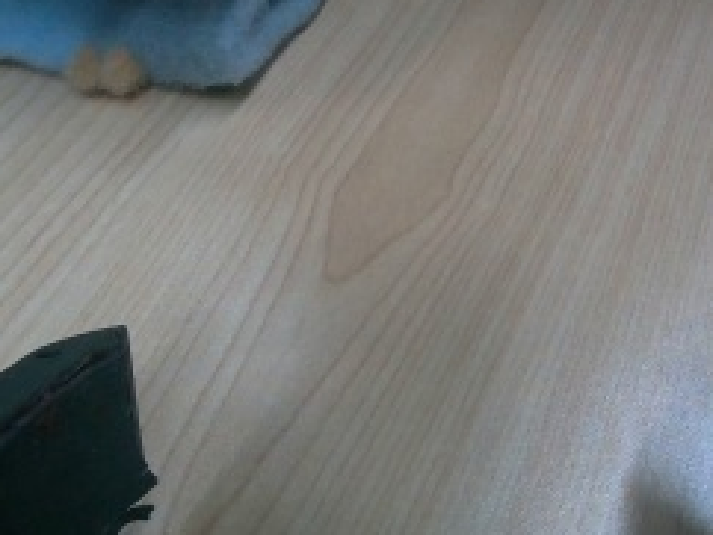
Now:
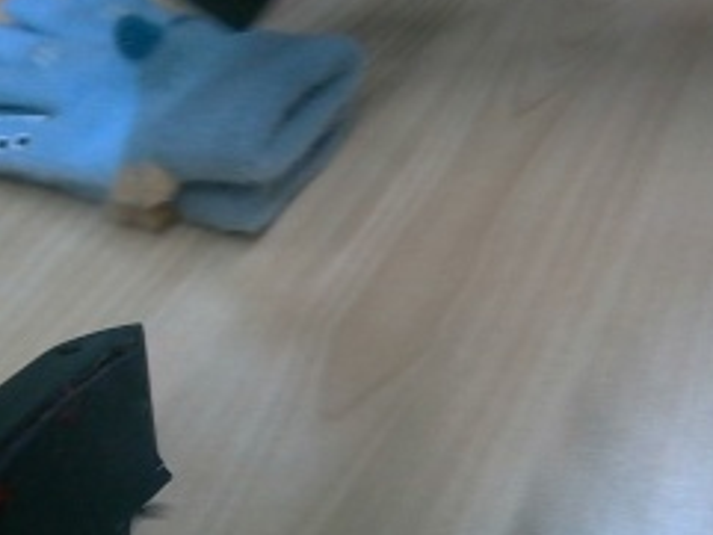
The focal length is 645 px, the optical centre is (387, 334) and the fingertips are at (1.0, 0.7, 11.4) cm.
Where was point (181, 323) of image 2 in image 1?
[158, 192]
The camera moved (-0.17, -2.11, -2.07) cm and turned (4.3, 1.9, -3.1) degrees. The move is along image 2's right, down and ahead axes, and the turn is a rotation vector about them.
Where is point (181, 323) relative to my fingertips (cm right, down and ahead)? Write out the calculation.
In image 1: (158, 192)
Lens distortion: small
Without the rotation = (158, 192) rotated by (-4.3, -1.9, 3.1) degrees = (144, 228)
Shift in y = 228 - 323 = -95 px
Pixels from centre = 228 - 334 = -106 px
Depth = (focal length * move down - pixels from centre * move ahead) / shift = (645 * (-2.11) - (-106) * (-2.07)) / (-95) = (-1360.95 - 219.42) / (-95) = -1580.37 / (-95) = 16.6 cm
Right of the camera = (x - centre x) * depth / focal length = (181 - 387) * 16.6 / 645 = -5.3 cm
Down from the camera = (y - centre y) * depth / focal length = (323 - 334) * 16.6 / 645 = -0.3 cm
Offset = (right, down, depth) - fingertips = (-5.3, -0.3, 16.6) - (1.0, 0.7, 11.4) = (-6.3, -1.0, 5.2) cm
If I closed now, would that point be between the fingertips? no
